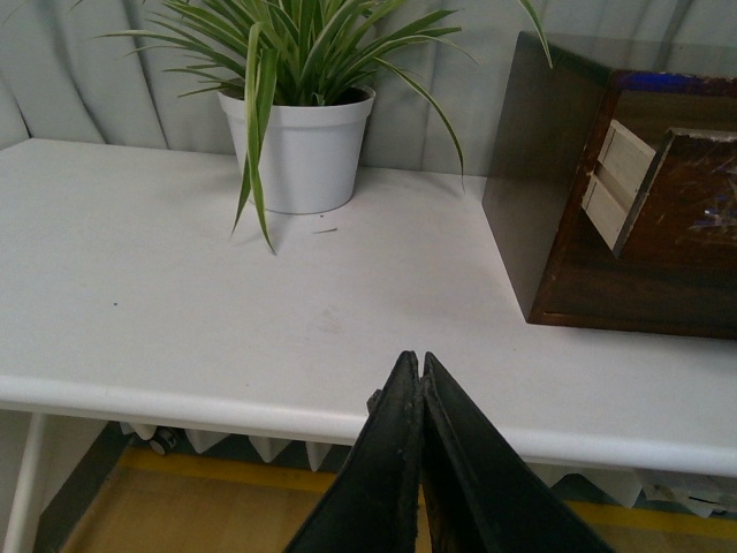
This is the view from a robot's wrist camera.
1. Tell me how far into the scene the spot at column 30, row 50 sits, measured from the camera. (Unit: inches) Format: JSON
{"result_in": 26.0}
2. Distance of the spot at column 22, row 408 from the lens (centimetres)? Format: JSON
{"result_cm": 34.4}
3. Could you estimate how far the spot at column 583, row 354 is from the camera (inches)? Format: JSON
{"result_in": 15.0}
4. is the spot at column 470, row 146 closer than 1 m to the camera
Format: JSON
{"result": true}
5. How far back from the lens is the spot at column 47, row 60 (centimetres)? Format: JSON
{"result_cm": 66.8}
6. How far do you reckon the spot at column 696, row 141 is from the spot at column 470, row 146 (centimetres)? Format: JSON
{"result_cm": 46.4}
